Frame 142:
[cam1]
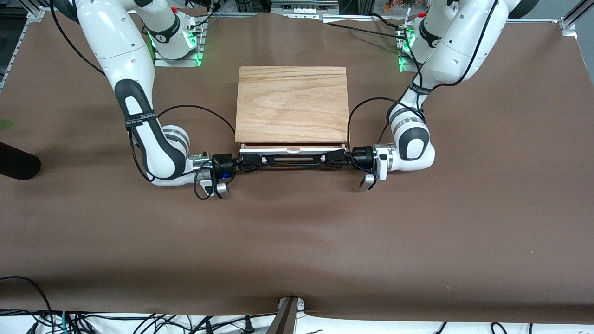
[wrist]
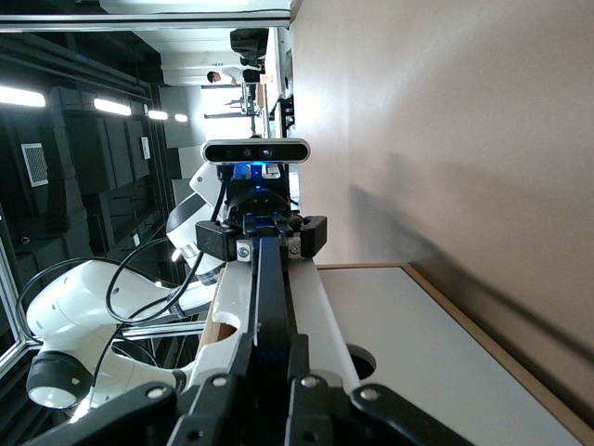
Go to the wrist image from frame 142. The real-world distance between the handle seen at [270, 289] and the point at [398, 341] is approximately 138 mm.
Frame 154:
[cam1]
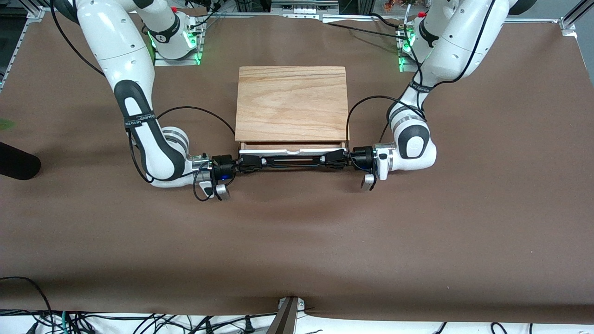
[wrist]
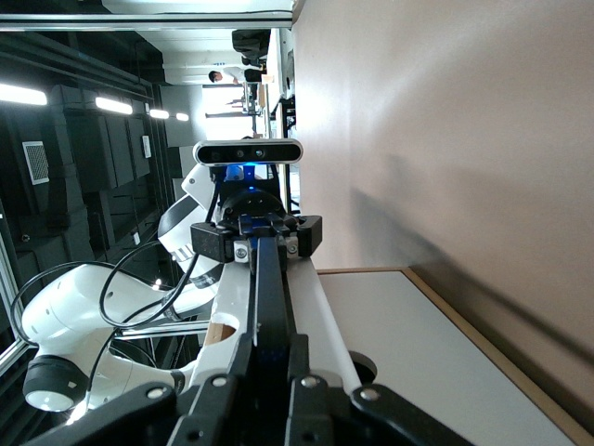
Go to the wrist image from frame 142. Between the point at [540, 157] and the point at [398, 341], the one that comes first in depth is the point at [540, 157].
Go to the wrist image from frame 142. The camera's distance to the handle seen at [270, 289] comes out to 178 mm.
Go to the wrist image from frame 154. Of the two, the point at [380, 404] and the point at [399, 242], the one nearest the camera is the point at [380, 404].
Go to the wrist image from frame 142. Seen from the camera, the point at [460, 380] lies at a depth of 227 mm.
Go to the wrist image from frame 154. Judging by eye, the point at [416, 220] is 381 mm from the camera.
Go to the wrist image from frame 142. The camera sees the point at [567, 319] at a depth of 197 mm.
